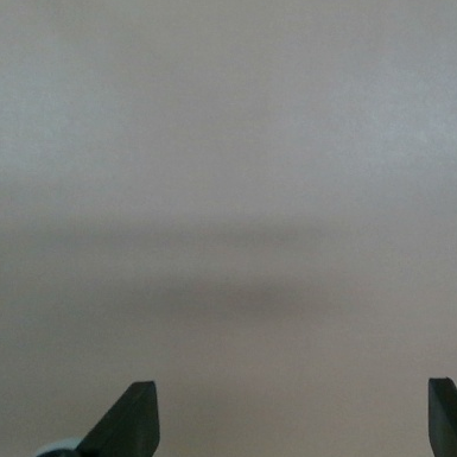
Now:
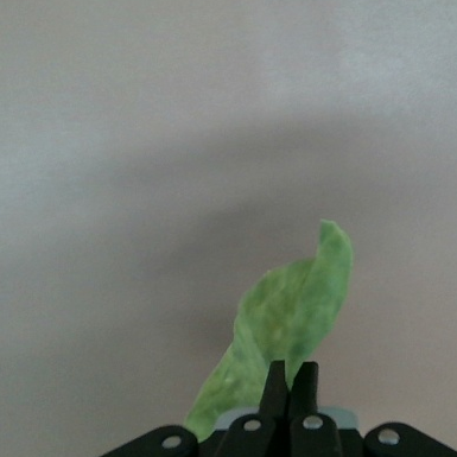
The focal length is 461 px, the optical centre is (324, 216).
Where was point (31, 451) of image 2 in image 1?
[135, 269]
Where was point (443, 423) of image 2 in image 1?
[451, 316]
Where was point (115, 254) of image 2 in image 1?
[251, 130]
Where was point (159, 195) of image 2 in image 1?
[296, 95]
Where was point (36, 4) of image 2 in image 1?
out of view
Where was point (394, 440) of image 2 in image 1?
on the gripper
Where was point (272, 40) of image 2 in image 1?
[402, 11]
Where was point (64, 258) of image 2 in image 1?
[214, 124]
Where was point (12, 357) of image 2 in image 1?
[148, 190]
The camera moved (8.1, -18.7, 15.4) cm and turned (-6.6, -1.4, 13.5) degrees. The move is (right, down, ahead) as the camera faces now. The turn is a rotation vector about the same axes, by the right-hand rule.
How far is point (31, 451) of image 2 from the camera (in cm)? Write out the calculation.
Match in image 1: (135, 269)
Lens distortion: small
Corrected for the turn = (135, 269) rotated by (6.6, 1.4, -13.5) degrees = (161, 256)
Shift in y = 256 - 451 = -195 px
Pixels from centre = 256 - 216 = 40 px
Depth = (focal length · move down - pixels from centre · move ahead) / shift = (461 · (-18.7) - 40 · 15.4) / (-195) = (-8620.7 - 616) / (-195) = -9236.7 / (-195) = 47.4 cm
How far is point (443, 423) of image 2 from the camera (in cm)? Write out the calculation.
Match in image 1: (451, 316)
Lens distortion: small
Corrected for the turn = (451, 316) rotated by (6.6, 1.4, -13.5) degrees = (475, 229)
Shift in y = 229 - 423 = -194 px
Pixels from centre = 229 - 216 = 13 px
Depth = (focal length · move down - pixels from centre · move ahead) / shift = (461 · (-18.7) - 13 · 15.4) / (-194) = (-8620.7 - 200.2) / (-194) = -8820.9 / (-194) = 45.5 cm
